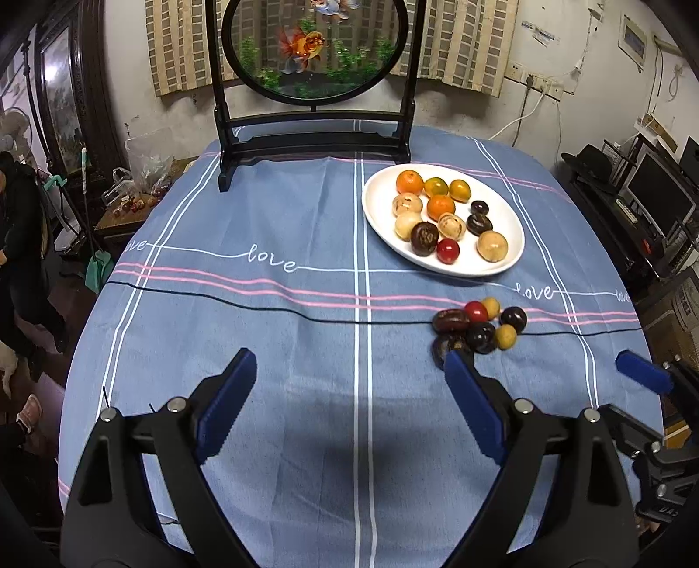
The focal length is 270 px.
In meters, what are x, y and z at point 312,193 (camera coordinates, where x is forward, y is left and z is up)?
(0.416, 0.060, 0.134)

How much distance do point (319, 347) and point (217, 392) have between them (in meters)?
0.193

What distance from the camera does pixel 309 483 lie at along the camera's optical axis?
7.16 inches

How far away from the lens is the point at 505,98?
2.742ft

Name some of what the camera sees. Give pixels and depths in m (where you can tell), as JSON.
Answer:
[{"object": "white plate", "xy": [502, 218], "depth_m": 0.387}, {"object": "thin black cord", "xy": [262, 309]}, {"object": "black stand", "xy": [315, 144], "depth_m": 0.466}]

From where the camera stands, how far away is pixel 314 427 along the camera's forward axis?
21.6 centimetres

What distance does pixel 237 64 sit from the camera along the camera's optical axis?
12.38 inches

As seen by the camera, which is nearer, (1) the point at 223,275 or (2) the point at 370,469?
(2) the point at 370,469

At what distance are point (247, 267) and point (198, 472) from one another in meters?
0.294

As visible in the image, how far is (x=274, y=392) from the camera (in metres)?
0.233

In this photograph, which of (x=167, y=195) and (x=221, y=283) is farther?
(x=167, y=195)

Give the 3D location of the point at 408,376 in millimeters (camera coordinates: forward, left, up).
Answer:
(254, -60, -100)

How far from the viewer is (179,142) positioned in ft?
3.382

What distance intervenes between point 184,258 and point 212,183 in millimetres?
194

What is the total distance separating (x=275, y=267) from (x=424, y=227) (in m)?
0.190

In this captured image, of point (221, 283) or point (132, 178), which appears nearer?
point (221, 283)

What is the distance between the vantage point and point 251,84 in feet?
1.148

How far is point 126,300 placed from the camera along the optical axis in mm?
272
